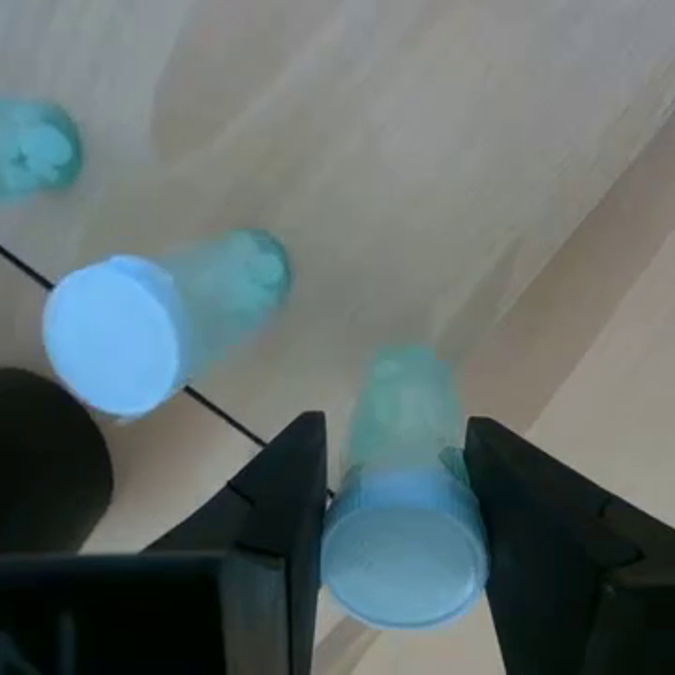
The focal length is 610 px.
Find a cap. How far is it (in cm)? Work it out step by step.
Position in the image: (405, 540)
Edges: (404, 471), (404, 627)
Size in the image = 627 - 471 = 156 px
Physical size: about 2.3 cm
Distance = focal length * physical size / size in the image = 610 * 2.3 / 156 = 9.0 cm
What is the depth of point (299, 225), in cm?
15.0
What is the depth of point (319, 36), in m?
0.134
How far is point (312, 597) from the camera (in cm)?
6.8
